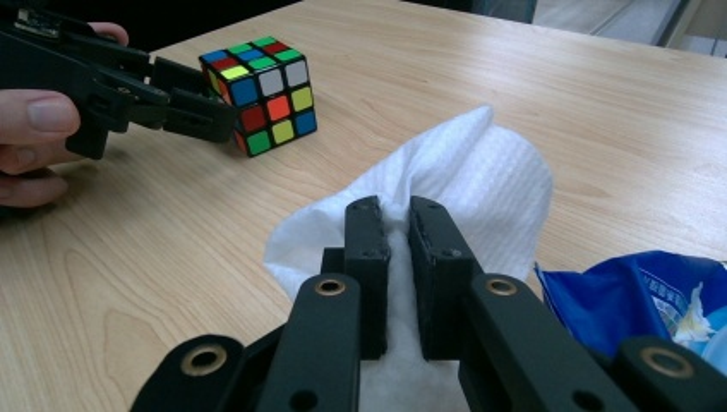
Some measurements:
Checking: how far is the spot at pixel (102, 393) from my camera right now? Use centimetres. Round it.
It's about 15cm away.
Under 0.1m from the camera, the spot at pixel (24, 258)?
Nope
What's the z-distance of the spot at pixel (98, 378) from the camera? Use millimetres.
Around 152mm.
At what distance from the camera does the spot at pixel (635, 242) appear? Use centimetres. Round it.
Estimated at 19cm.
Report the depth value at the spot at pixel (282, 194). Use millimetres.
Its depth is about 230mm.
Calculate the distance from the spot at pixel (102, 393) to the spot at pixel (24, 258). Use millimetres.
roughly 111mm
